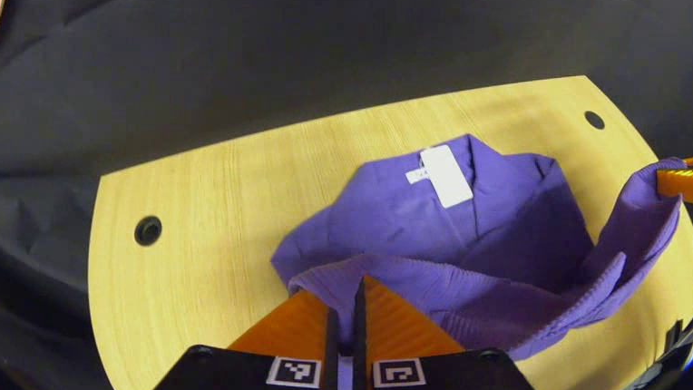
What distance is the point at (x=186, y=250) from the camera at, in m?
0.365
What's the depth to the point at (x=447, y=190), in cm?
38.2
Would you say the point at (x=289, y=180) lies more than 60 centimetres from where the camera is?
No
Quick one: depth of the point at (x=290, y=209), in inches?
15.5
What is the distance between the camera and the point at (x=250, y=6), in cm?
19.2
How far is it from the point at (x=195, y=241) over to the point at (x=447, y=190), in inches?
14.3
